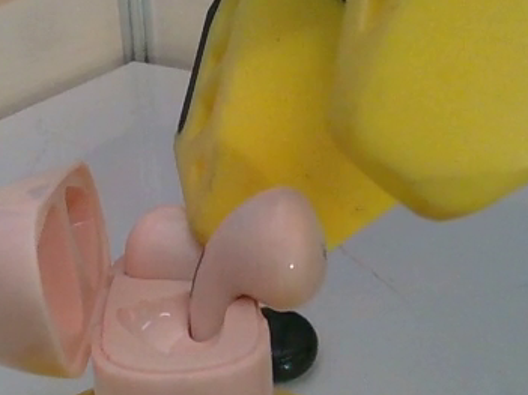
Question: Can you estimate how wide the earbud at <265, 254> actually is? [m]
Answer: The earbud at <265, 254> is approximately 0.012 metres in width.

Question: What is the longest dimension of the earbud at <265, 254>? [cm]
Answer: Judging from the image, the earbud at <265, 254> is about 1.7 centimetres long.

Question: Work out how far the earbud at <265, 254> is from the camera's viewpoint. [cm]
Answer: Seen from the camera, the earbud at <265, 254> lies at a depth of 7.0 centimetres.

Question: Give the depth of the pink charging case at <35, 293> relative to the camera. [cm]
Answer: The camera sees the pink charging case at <35, 293> at a depth of 6.2 centimetres.

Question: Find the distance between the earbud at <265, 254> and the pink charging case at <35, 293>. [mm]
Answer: The distance of the earbud at <265, 254> from the pink charging case at <35, 293> is about 27 millimetres.

